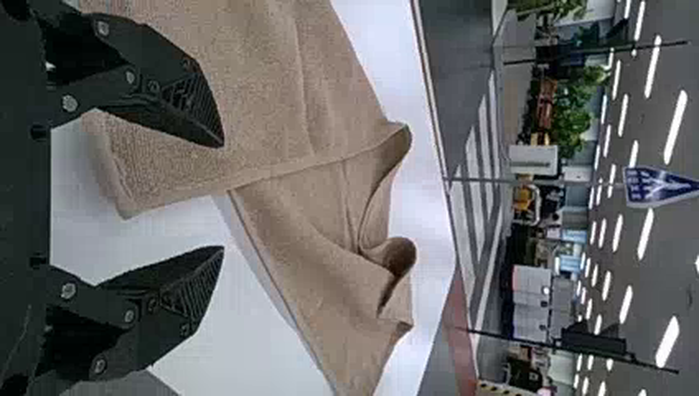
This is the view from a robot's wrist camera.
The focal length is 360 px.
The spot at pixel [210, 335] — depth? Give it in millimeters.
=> 287 millimetres
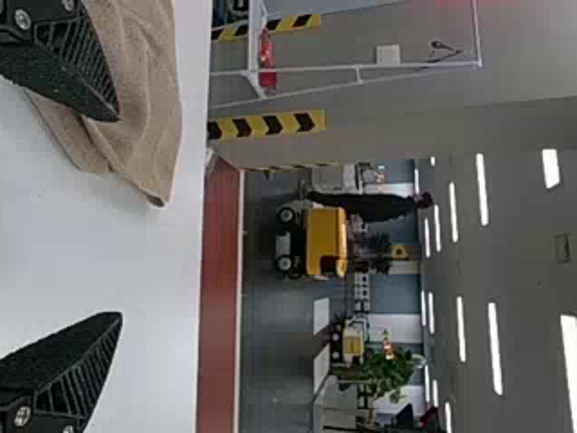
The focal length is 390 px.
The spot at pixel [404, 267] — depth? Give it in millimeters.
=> 14437 millimetres
